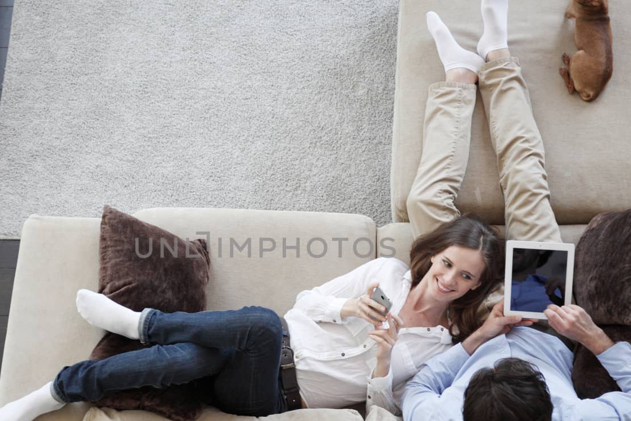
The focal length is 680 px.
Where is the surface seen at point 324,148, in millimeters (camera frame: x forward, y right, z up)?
(2616, 31, 235)

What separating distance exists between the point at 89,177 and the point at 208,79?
23.9 inches

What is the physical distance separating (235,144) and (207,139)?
0.11 metres

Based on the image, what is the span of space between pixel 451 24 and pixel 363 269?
86cm

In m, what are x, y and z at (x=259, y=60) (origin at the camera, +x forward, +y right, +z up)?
(2.72, -0.23, 0.60)

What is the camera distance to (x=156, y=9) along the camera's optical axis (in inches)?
109

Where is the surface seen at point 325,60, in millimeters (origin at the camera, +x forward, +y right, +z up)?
(2744, 39, 596)

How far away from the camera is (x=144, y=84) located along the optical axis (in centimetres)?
266

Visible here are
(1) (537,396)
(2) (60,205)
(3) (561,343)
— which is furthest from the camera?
(2) (60,205)

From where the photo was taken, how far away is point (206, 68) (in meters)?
2.70

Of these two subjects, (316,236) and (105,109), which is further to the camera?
(105,109)

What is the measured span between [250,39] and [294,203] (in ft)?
2.36

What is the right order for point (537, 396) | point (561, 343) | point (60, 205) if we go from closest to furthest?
point (537, 396) → point (561, 343) → point (60, 205)

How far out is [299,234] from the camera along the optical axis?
6.71ft

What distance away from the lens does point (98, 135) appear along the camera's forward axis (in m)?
2.58

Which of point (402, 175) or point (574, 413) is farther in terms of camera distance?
point (402, 175)

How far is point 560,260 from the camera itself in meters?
1.81

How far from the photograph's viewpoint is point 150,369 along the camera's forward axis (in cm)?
167

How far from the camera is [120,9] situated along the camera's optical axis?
277cm

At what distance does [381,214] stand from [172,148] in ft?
2.73

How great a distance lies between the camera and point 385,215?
2540mm

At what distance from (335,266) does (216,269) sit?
36 cm

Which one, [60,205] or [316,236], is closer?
[316,236]
